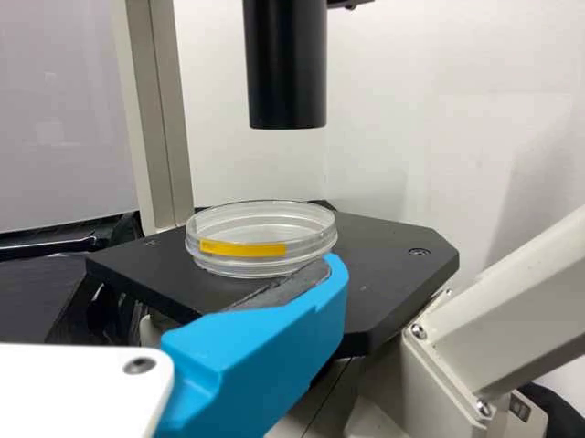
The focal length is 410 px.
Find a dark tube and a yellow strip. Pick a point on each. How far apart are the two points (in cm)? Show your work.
Dark tube: at (285, 74), depth ≈ 21.1 cm
Yellow strip: at (244, 249), depth ≈ 20.7 cm
Gap across the image ≈ 9.2 cm
Depth gap = 21.1 - 20.7 = 0.4 cm
Distance = √(gap across the image² + depth gap²) = √(9.2² + 0.4²) = 9.2 cm
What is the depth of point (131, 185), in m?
0.40
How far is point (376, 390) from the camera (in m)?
0.20
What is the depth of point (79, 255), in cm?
30.2
